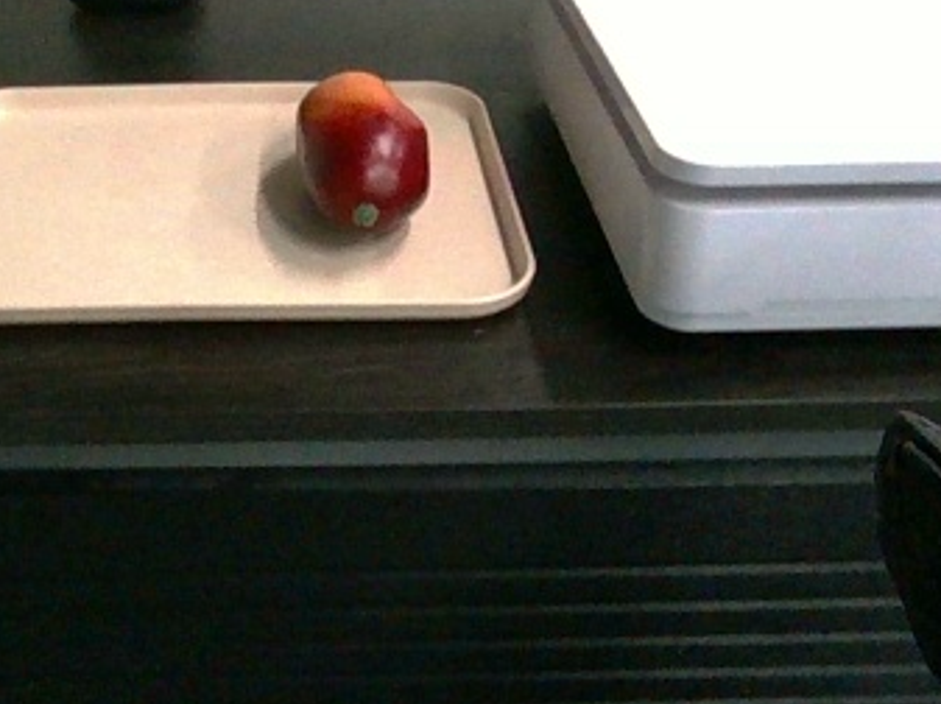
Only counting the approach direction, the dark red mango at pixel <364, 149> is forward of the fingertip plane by 368 millimeters.
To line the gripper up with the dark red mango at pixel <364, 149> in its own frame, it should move 12 millimeters to the right and 160 millimeters down.
